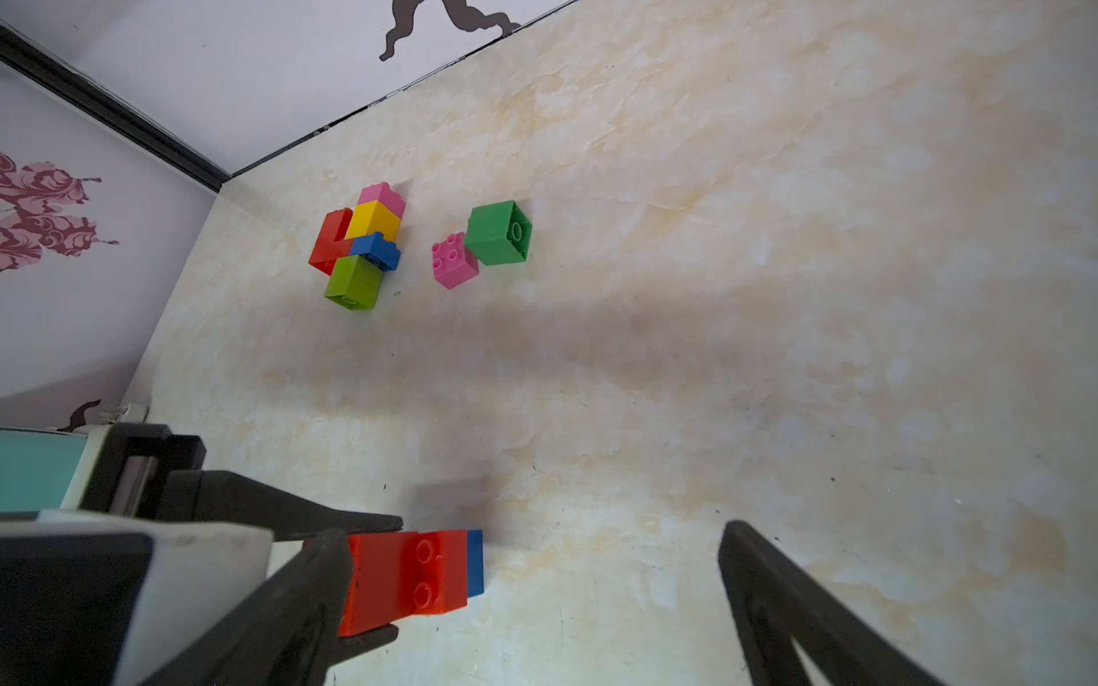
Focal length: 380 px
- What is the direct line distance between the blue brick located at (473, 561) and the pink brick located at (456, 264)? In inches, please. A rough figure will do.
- The real-world distance between the blue brick located at (473, 561) and the pink brick located at (456, 264) is approximately 8 inches.
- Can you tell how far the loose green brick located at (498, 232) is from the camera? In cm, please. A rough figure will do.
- Relative to the camera, the loose green brick located at (498, 232) sits at a depth of 28 centimetres.
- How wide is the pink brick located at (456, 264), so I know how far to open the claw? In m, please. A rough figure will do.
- In reality, the pink brick located at (456, 264) is 0.03 metres wide.
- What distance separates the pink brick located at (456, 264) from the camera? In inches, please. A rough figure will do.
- The pink brick located at (456, 264) appears at a camera distance of 12 inches.
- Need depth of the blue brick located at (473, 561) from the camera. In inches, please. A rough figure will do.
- The distance between the lens and the blue brick located at (473, 561) is 8 inches.
